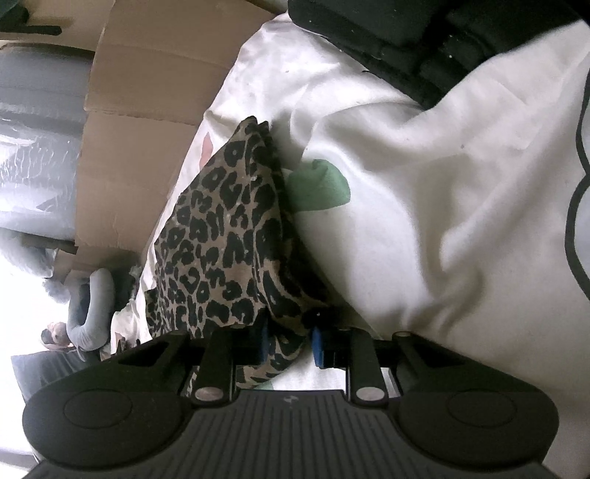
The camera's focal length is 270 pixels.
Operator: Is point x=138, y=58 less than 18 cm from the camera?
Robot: no
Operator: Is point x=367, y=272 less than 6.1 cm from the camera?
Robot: no
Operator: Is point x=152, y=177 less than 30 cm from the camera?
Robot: no
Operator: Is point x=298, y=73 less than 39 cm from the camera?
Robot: yes
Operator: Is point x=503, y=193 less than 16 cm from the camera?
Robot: yes
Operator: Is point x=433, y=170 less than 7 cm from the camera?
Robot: no
